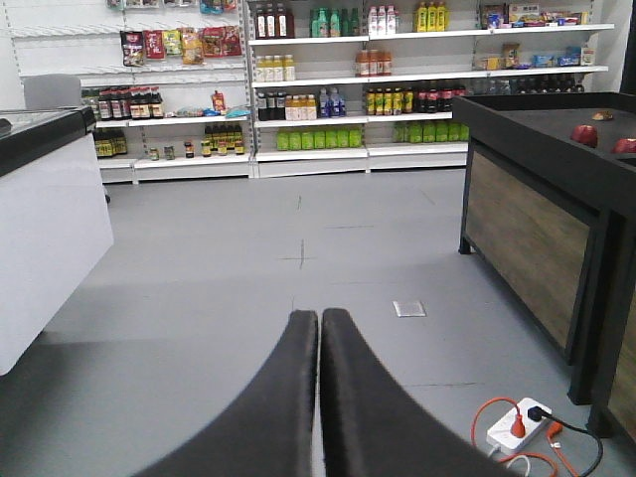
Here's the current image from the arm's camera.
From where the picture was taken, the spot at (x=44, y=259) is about 137 cm away.
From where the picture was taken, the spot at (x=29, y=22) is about 388 cm away.
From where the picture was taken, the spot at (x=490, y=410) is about 143 cm away.
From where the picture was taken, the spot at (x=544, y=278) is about 160 cm away.
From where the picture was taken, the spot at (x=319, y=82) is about 378 cm away.
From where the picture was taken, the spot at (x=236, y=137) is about 400 cm away.
